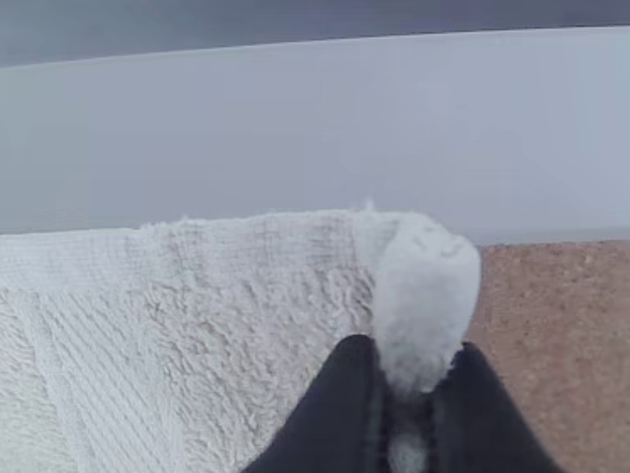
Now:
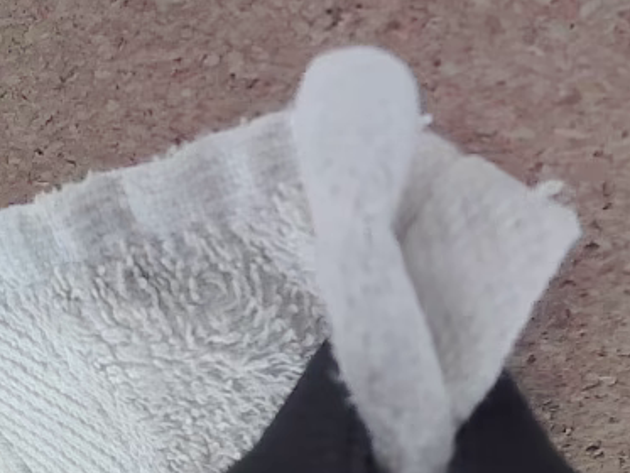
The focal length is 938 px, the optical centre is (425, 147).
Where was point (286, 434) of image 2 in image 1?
on the gripper
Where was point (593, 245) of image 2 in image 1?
out of view
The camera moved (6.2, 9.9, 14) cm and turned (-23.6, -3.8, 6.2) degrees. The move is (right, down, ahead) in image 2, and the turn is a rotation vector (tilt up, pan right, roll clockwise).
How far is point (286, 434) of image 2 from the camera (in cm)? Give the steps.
Match in image 1: it moves with the camera, so can't triangulate
Depth by eye ≈ 6.8 cm
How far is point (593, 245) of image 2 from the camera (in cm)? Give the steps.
Match in image 1: out of view, so can't triangulate
Depth by eye ≈ 10.1 cm
